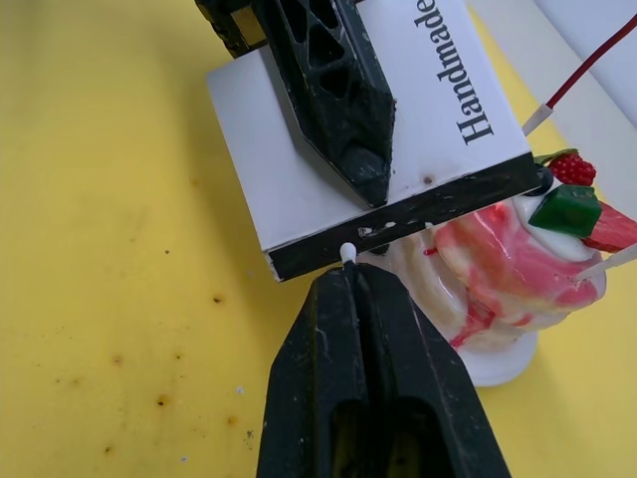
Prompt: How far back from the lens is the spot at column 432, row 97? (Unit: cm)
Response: 11.3 cm

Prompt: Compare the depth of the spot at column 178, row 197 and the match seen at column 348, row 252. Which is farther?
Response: the spot at column 178, row 197

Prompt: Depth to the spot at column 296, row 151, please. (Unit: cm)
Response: 11.9 cm

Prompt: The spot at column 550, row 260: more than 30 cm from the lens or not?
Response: nope

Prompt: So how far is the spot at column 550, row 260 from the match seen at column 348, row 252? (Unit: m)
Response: 0.093 m

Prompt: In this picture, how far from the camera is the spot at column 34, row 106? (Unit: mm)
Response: 176 mm

